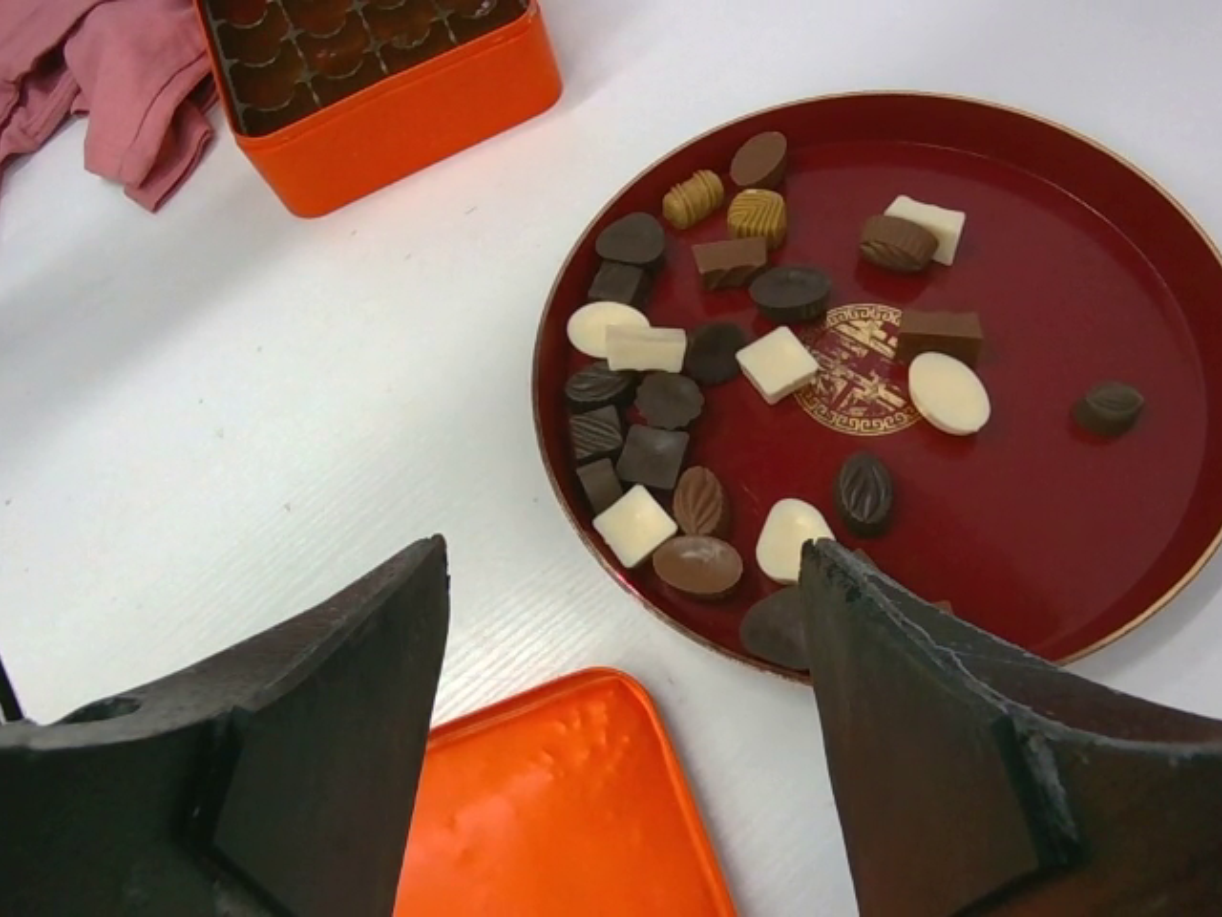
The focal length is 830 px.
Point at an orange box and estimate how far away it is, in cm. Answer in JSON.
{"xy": [379, 85], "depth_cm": 43.8}
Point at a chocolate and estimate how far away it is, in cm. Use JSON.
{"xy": [787, 291], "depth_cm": 38.3}
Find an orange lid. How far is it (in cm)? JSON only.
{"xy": [558, 830], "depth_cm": 31.5}
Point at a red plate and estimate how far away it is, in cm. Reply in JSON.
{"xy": [1058, 526], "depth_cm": 33.1}
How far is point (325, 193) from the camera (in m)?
0.476
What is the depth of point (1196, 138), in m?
0.407
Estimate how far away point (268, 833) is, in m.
0.075
